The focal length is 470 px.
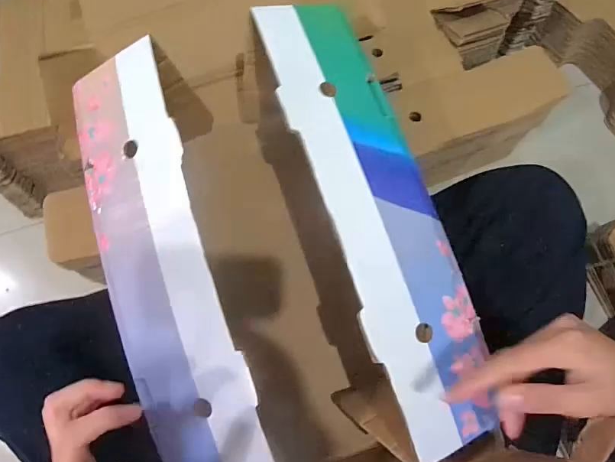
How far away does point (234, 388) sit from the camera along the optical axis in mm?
296

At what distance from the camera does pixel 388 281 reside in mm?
322

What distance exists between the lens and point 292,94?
34.5 centimetres

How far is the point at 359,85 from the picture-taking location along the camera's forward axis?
374 millimetres

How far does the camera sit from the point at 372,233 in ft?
1.084

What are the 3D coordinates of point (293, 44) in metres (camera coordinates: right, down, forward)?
(-0.011, -0.152, 0.364)

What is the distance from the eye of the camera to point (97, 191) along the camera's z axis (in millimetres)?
345

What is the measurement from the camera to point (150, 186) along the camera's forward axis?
0.330 metres

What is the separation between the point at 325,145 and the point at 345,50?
10.3 centimetres

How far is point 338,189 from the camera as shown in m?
0.331

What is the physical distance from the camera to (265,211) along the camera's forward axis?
44.1 centimetres

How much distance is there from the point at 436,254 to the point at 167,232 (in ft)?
0.650

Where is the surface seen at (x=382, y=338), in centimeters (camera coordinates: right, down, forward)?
(5.0, 7.2, 30.6)

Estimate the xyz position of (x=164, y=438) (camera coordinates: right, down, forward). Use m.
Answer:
(-0.103, 0.154, 0.309)
